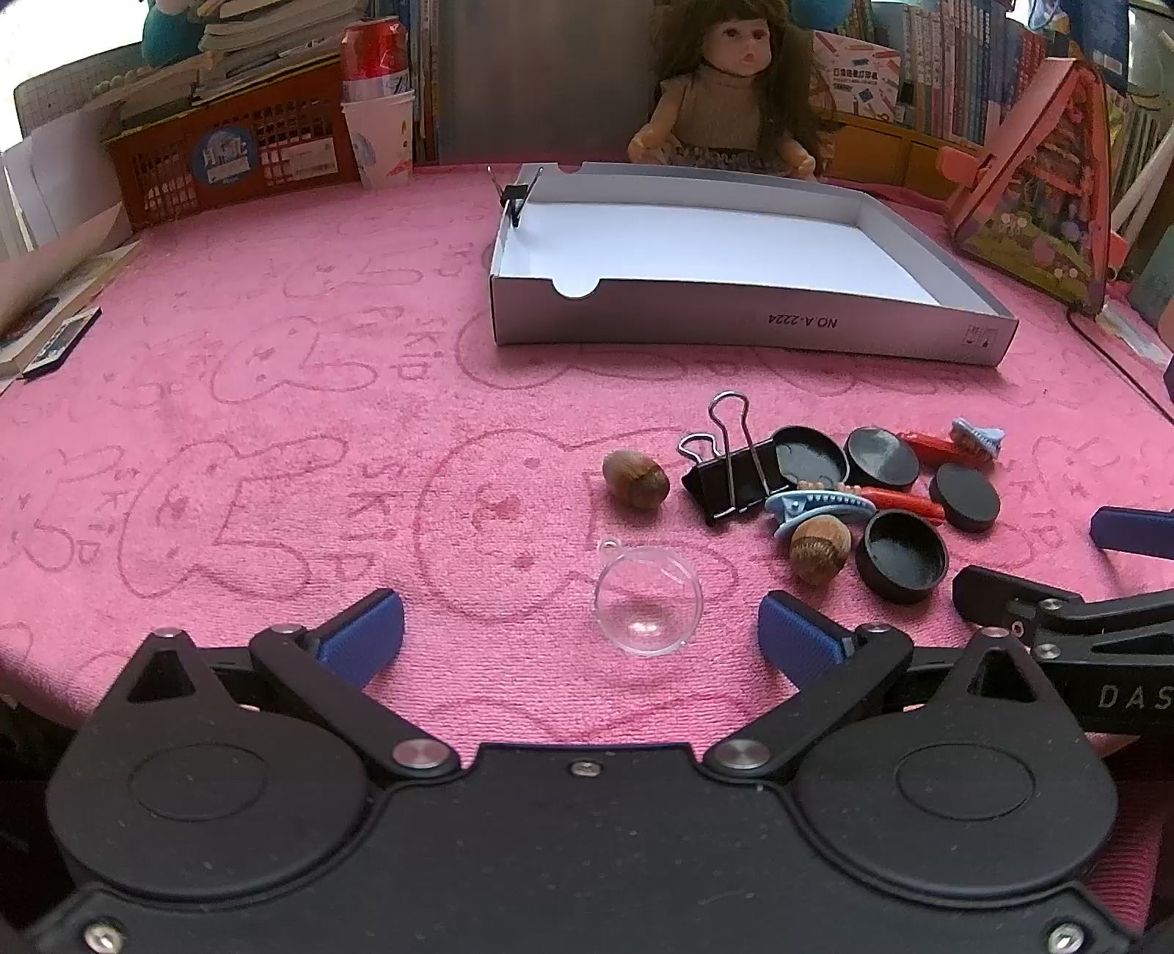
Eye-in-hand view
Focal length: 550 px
<question>If the doll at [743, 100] were knocked directly away from the paper cup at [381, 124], would it slide toward the left or right edge of the picture?</question>
<answer>right</answer>
<question>To start with the rightmost of the two items in the image, which should the arm pick up, the clutter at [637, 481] or the paper cup?</question>
<answer>the clutter</answer>
<question>Would a student be correct in claiming the camera is closer to the clutter than to the doll?</question>
<answer>yes</answer>
<question>With col = int(2 * x / width), which index would the orange basket at [275, 137] get, column 0 or column 1?</question>
<answer>column 0</answer>
<question>If the camera swivels sideways, in which direction, right or left, does the orange basket at [275, 137] get centred before it is lost?</question>
<answer>left</answer>
